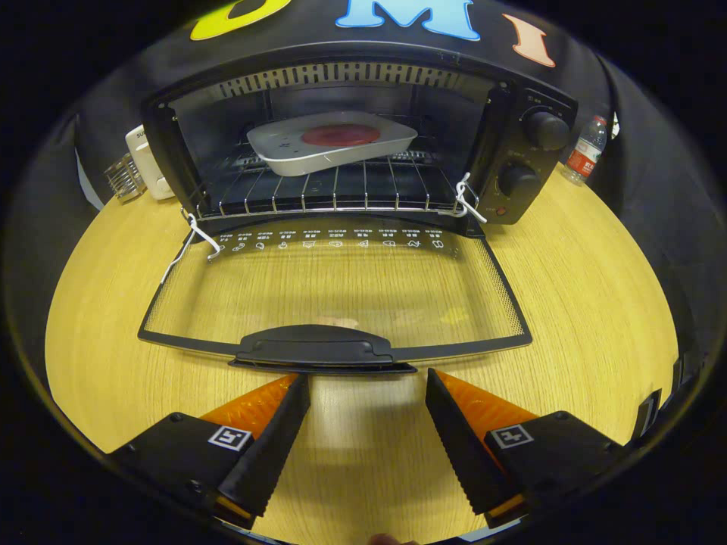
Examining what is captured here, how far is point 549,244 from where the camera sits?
244 mm

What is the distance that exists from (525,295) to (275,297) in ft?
0.738

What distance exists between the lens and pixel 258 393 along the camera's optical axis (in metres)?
0.108

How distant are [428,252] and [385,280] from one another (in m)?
0.054

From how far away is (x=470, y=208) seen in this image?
0.596 feet

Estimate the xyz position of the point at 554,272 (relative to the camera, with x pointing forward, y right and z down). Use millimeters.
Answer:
(214, 217, -1)

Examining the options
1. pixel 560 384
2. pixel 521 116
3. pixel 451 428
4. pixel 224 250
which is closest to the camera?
pixel 451 428

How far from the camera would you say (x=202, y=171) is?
0.173m

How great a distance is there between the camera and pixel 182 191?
6.41 inches

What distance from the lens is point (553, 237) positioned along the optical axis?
0.253 metres

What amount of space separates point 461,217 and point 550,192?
332 millimetres

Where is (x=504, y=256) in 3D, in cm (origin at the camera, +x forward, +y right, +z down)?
(22.6, 14.9, -2.0)

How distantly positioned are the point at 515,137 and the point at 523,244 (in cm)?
15.7

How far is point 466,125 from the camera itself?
0.152m

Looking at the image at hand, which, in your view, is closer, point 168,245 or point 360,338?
point 360,338

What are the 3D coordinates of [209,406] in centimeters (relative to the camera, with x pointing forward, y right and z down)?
(12.4, -11.5, 11.1)

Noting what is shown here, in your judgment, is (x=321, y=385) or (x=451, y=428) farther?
(x=321, y=385)

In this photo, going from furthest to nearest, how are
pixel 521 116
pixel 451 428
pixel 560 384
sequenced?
1. pixel 560 384
2. pixel 521 116
3. pixel 451 428

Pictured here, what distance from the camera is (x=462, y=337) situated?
0.169 meters

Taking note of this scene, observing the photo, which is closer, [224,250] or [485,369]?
[485,369]

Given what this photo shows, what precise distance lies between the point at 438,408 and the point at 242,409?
10.3cm

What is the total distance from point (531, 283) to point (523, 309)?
4.1 centimetres

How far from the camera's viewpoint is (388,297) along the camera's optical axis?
0.622 ft
